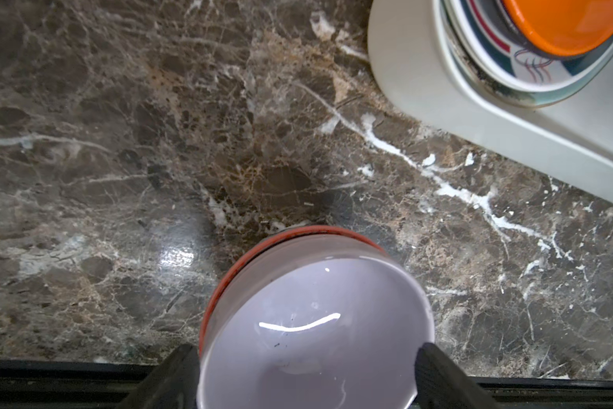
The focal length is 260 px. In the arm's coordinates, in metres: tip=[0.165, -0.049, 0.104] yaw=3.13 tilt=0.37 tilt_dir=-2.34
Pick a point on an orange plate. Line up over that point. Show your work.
Orange plate: at (568, 11)
Where the gripper would land: (266, 257)
Offset right in the picture ≈ 0.188 m
Offset up in the picture ≈ 0.151 m
Picture right, in the arm's axes = (cos(yaw), sin(yaw)) = (cos(3.13), sin(3.13)) = (-1.000, 0.012)
Picture up, in the arm's axes = (-sin(yaw), cos(yaw)) = (-0.012, -1.000)
Move = offset right × picture right + offset up × picture up = 0.188 × (-1.000, 0.012) + 0.151 × (-0.012, -1.000) = (-0.190, -0.149) m
Target = tip + move = (0.165, -0.049) + (-0.190, -0.149) = (-0.025, -0.198) m
Distance to move = √((-0.190)² + (-0.149)²) = 0.241 m
Lined up to begin with (within 0.02 m)? 0.241 ≥ 0.02, so no
